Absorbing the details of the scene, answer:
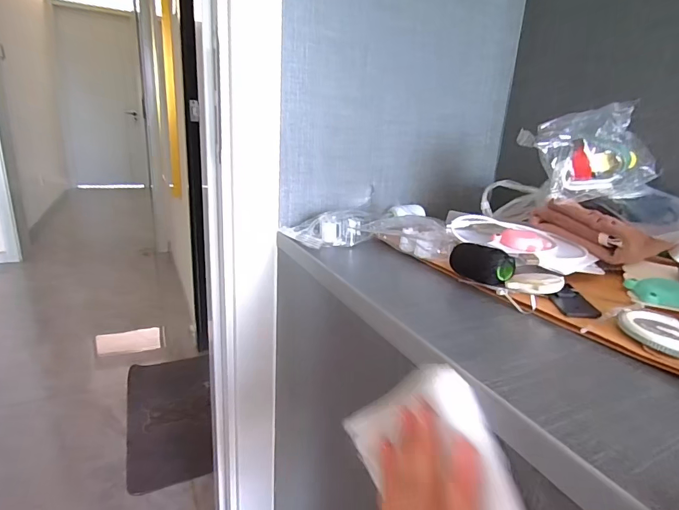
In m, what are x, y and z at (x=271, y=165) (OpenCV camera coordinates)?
(-0.081, -0.106, 0.473)

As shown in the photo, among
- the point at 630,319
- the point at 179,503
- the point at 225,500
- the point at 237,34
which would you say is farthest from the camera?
the point at 179,503

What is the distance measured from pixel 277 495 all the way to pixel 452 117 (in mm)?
632

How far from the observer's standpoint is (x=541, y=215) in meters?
0.41

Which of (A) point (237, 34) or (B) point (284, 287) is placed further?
(B) point (284, 287)

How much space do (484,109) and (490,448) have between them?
510 millimetres

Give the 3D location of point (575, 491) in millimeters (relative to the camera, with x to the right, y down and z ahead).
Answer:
(101, 101, 171)

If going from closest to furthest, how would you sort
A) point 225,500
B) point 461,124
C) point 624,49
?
point 624,49
point 461,124
point 225,500

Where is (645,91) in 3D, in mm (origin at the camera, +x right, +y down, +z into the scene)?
(344, -184, 451)

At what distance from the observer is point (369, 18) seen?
470 millimetres

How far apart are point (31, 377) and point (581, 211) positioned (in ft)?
6.62

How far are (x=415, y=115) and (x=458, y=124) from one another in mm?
77

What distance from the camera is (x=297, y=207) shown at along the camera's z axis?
499mm

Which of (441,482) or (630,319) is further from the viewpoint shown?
(630,319)

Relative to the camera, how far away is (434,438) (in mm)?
230

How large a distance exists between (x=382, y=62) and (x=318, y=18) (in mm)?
95

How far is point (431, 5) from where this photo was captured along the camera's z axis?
1.654ft

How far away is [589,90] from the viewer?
507 mm

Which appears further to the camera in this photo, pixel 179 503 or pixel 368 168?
pixel 179 503

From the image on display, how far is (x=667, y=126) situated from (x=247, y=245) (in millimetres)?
492

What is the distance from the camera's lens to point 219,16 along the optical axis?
0.41 metres

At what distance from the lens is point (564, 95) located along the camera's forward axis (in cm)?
53.4

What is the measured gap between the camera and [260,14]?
0.42 metres
